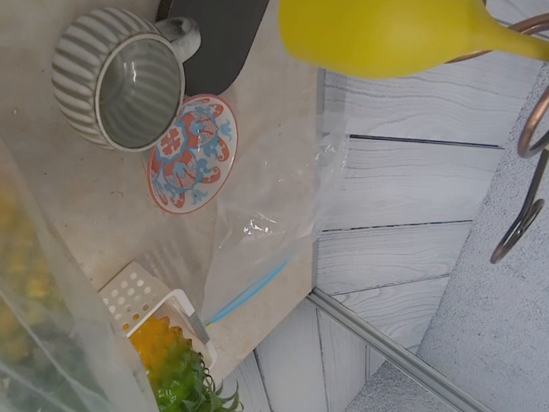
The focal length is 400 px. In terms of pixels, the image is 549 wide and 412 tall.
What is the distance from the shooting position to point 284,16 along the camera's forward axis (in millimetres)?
264

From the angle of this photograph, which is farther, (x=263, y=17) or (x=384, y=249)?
(x=384, y=249)

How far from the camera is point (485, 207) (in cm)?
62.7

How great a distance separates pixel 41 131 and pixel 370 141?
0.490 m

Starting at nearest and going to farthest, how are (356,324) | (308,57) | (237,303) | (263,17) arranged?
(308,57) → (263,17) → (237,303) → (356,324)

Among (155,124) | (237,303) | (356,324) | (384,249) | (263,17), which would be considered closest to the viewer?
(155,124)

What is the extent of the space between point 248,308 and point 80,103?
56.7cm

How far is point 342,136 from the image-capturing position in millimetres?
644

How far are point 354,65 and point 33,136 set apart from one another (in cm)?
26.4

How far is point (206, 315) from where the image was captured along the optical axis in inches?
26.01

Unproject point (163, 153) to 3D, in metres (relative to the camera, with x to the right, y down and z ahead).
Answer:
(-0.119, -0.051, 0.414)

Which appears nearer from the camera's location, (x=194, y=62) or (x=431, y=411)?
(x=194, y=62)

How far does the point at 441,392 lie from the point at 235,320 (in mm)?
439

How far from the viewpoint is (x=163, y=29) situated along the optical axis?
339mm

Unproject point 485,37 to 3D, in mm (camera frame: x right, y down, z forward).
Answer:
(105, -80, 244)

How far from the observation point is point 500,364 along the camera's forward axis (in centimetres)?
75.4

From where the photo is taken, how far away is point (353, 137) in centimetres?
69.0

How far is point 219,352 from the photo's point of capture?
0.768 metres

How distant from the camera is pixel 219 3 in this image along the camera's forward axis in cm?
40.9

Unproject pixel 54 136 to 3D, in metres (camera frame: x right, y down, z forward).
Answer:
(-0.200, -0.059, 0.339)

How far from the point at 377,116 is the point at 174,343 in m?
0.421

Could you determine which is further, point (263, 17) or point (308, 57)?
point (263, 17)
